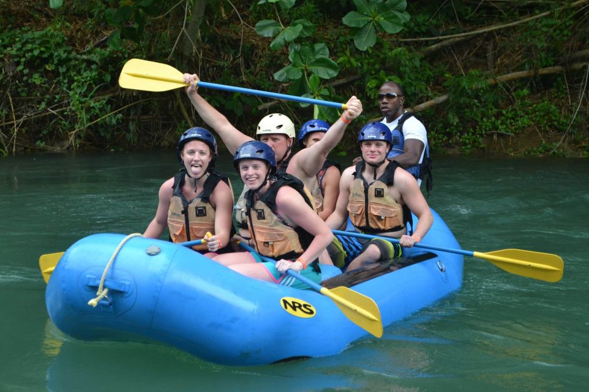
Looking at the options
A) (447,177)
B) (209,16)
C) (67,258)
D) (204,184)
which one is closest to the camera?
(67,258)

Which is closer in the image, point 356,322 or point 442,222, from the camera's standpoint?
point 356,322

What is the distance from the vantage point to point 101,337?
3.21m

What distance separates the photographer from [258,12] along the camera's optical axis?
929 cm

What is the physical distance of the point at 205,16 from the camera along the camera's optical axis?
9.49 m

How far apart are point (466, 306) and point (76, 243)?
2.29m

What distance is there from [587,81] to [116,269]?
8755 millimetres

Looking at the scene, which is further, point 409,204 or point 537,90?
point 537,90

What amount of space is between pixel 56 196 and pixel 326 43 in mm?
4708

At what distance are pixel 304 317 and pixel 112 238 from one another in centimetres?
90

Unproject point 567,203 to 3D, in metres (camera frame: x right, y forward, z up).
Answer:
(2.64, 7.18, -0.07)

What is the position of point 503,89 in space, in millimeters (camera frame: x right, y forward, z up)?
(2955, 10516, 1515)

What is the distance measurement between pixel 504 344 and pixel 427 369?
1.81 ft

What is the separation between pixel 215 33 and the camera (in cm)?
1084

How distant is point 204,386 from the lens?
313 centimetres

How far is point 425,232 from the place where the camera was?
4305 millimetres

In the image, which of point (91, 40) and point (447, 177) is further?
point (91, 40)

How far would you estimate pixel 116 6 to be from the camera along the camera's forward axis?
372 inches

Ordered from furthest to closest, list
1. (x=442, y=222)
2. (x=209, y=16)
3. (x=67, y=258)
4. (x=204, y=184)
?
(x=209, y=16), (x=442, y=222), (x=204, y=184), (x=67, y=258)

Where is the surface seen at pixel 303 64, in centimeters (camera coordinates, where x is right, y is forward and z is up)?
(6, 534, 95)

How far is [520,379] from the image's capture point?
10.6 feet

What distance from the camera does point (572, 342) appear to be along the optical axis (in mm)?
3711

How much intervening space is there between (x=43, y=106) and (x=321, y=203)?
6902 millimetres
